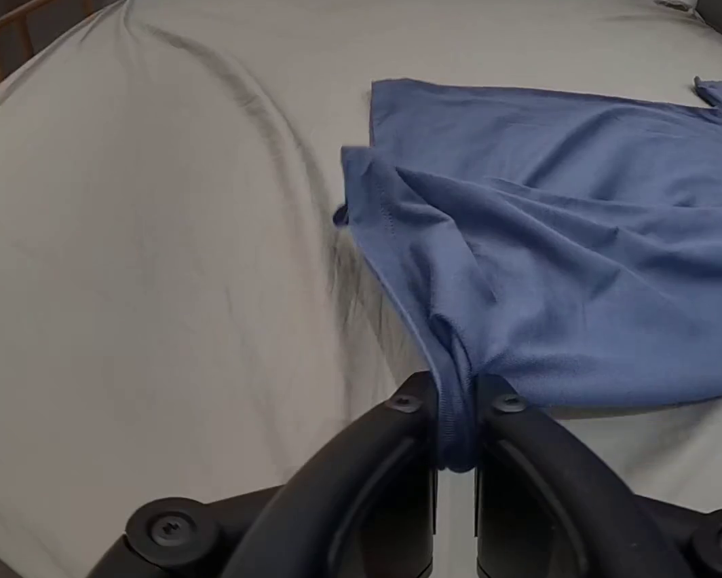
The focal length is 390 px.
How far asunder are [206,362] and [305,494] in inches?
6.03

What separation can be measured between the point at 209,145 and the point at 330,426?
0.25 m

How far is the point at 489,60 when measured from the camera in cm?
39.4

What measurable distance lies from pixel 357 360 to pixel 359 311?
28 mm

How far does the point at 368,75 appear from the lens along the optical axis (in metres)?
0.37

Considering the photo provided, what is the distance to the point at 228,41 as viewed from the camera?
46.4 centimetres

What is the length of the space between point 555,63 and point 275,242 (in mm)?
429

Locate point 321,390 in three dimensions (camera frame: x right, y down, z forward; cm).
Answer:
(-2.0, 5.0, 19.0)

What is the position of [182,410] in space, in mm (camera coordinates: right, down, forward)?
(-94, 65, 188)

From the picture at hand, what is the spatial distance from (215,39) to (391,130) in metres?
0.39

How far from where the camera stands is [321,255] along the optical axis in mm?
235

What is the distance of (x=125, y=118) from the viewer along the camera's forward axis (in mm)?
356

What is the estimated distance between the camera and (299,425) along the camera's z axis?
0.595ft

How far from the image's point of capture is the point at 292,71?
385 millimetres

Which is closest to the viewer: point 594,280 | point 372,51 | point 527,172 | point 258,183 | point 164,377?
point 594,280

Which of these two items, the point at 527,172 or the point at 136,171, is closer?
the point at 527,172

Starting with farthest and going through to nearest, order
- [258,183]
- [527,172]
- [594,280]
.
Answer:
[258,183], [527,172], [594,280]

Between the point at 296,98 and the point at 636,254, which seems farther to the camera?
the point at 296,98

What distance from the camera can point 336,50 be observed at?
1.375ft

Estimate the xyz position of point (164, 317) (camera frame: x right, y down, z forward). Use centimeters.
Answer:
(-11.8, 2.1, 21.8)

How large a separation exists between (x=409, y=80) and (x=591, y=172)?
0.685 feet

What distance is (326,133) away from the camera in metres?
0.31
